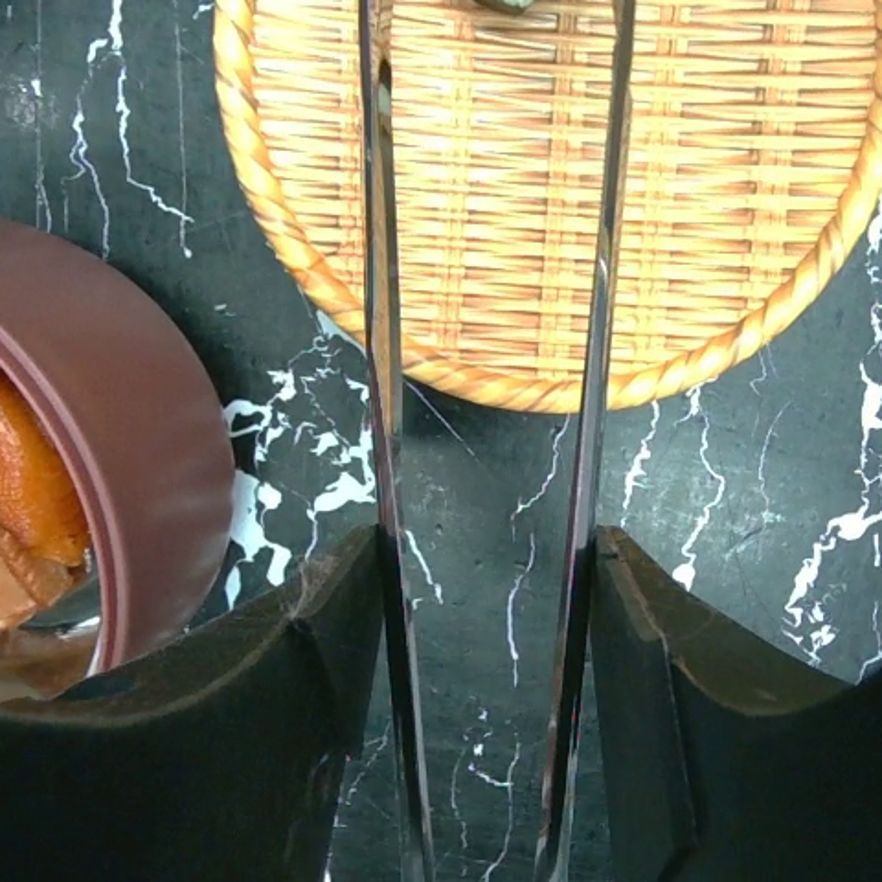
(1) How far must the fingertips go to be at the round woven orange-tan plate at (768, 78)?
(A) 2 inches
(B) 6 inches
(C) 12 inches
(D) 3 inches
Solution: (B)
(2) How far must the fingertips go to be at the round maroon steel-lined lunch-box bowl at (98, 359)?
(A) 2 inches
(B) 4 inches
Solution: (B)
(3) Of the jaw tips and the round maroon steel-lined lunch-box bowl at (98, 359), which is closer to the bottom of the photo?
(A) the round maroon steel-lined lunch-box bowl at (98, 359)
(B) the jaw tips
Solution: (B)
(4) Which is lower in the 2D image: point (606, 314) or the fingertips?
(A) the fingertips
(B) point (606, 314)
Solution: (A)
